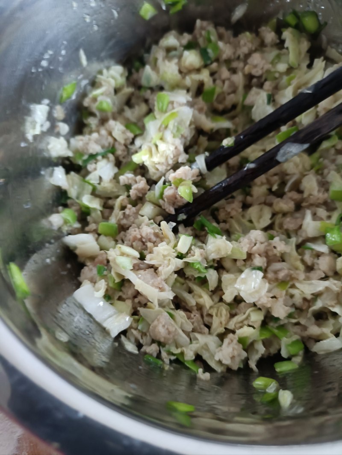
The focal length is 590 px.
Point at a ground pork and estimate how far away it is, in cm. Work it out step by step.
Pixel: (231, 352)
Opposite edges: (230, 333), (231, 369)
Size in the image = sqrt((231 - 230)^2 + (369 - 333)^2) = 36 px
Physical size: about 1.5 cm
Distance = focal length * physical size / size in the image = 590 * 1.5 / 36 = 24.6 cm
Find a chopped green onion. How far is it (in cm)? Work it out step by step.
Pixel: (18, 281)
Opposite edges: (10, 262), (25, 298)
Size in the image = sqrt((25 - 10)^2 + (298 - 262)^2) = 39 px
Physical size: about 1.5 cm
Distance = focal length * physical size / size in the image = 590 * 1.5 / 39 = 22.7 cm
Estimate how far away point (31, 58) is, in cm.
25.3
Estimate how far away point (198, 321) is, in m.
0.256
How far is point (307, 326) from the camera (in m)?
0.254
